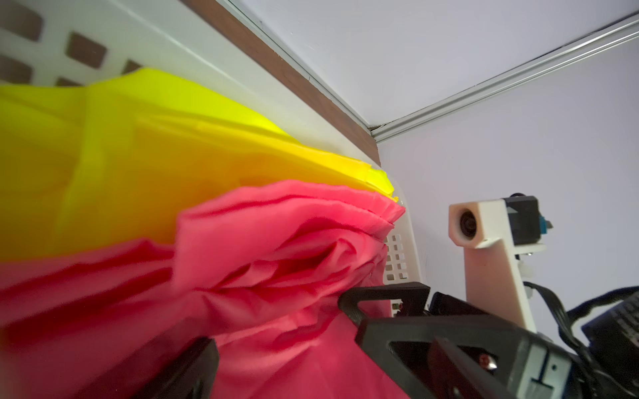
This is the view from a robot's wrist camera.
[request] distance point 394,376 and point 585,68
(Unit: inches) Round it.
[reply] Estimated: 27 inches.
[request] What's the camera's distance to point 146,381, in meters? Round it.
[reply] Roughly 0.08 meters from the viewpoint.
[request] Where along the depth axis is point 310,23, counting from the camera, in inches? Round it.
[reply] Close to 12 inches.
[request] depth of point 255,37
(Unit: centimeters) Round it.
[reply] I'd say 28 centimeters.
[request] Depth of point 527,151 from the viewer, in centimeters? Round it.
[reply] Somewhere near 51 centimeters.
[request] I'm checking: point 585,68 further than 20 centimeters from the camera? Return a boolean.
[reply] true
